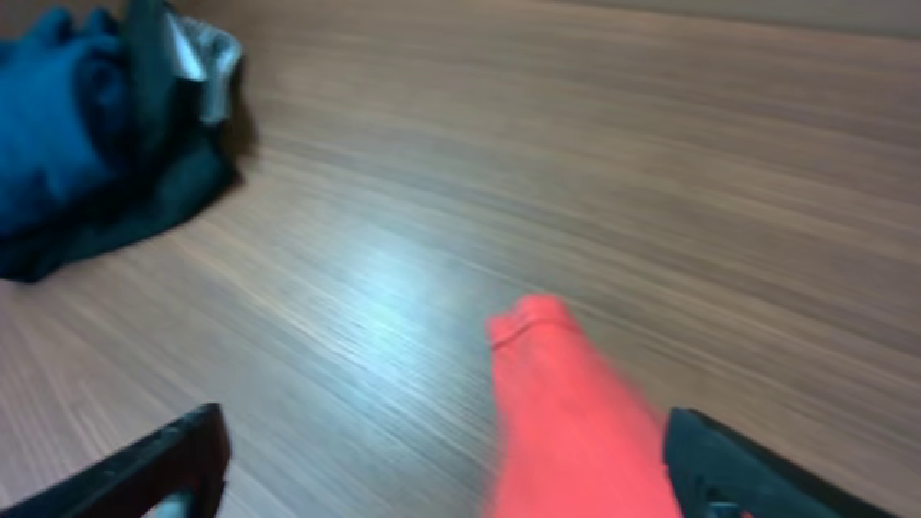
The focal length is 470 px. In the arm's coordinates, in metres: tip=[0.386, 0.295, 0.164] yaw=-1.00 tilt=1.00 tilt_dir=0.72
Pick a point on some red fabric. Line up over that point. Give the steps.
Red fabric: at (580, 468)
Going straight down, the gripper lands at: (534, 498)
Error right in the image: about 0.024 m
Error up in the image: about 0.013 m
Image right, in the arm's axes = (cos(yaw), sin(yaw)) = (cos(-1.00), sin(-1.00)) = (0.540, -0.841)
Image up, in the arm's axes = (-sin(yaw), cos(yaw)) = (0.841, 0.540)
Move = error right * image right + error up * image up = 0.024 * (0.540, -0.841) + 0.013 * (0.841, 0.540) = (0.024, -0.013) m
Target = tip + move = (0.386, 0.295) + (0.024, -0.013) = (0.410, 0.282) m
Length of the move = sqrt(0.024^2 + (-0.013)^2) = 0.027 m
Already lined up (within 0.02 m)? 0.027 >= 0.02, so no
